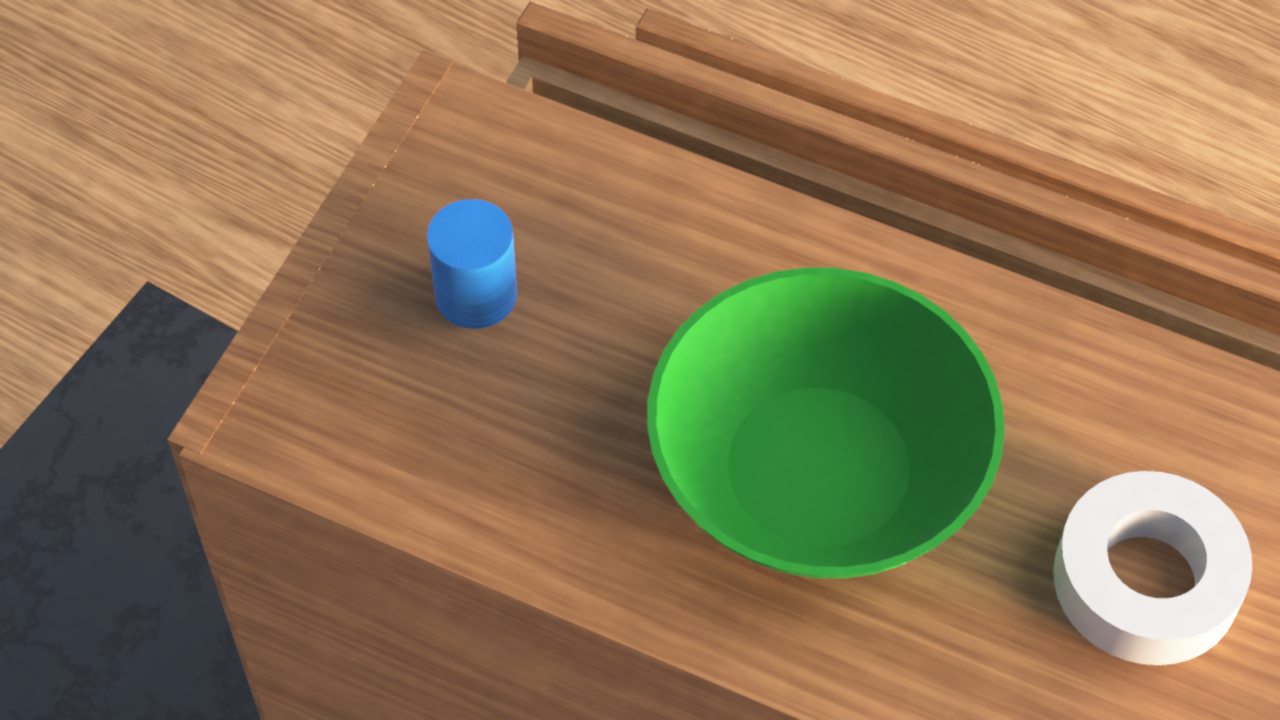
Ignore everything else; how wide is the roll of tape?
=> roughly 6.0 cm
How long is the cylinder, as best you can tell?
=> roughly 4.6 cm
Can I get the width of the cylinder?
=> roughly 2.8 cm
